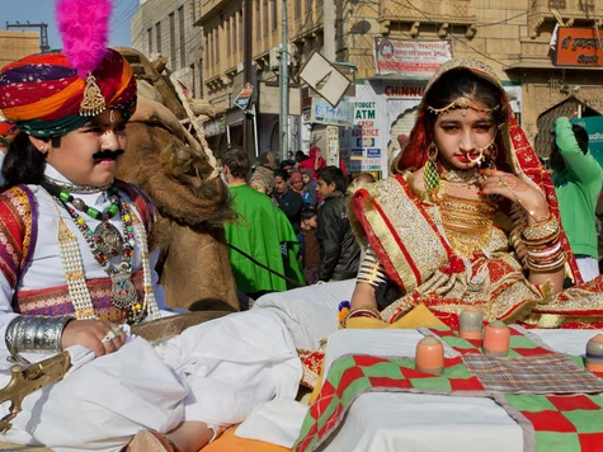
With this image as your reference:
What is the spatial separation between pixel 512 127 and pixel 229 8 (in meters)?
32.7

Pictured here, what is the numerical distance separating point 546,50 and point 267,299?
22.2 m

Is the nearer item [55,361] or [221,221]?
[55,361]

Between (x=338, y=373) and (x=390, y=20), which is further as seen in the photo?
(x=390, y=20)

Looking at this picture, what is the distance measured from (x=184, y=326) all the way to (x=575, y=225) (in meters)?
3.08

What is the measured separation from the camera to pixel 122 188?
3.18m

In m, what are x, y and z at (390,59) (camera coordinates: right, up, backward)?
(2.42, 4.55, -22.93)

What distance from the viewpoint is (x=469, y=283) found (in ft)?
10.5

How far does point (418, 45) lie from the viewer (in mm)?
23365

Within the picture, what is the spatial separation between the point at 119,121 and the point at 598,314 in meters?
1.77

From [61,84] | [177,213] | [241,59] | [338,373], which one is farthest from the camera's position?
[241,59]

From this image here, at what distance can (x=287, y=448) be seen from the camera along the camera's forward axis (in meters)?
2.69

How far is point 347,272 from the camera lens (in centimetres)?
749

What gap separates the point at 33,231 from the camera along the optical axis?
275 cm

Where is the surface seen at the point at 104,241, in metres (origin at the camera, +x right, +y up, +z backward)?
(-0.68, -0.05, -2.87)

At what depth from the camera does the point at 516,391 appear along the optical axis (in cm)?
208

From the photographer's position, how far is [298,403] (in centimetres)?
297

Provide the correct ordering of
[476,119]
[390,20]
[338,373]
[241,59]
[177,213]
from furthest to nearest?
[241,59]
[390,20]
[177,213]
[476,119]
[338,373]

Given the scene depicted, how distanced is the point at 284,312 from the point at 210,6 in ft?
111

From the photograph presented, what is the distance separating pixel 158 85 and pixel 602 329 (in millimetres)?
3939

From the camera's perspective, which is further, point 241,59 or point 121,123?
point 241,59

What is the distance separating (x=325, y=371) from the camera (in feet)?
8.09

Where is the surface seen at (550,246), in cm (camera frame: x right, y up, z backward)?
(92, -8, -312)
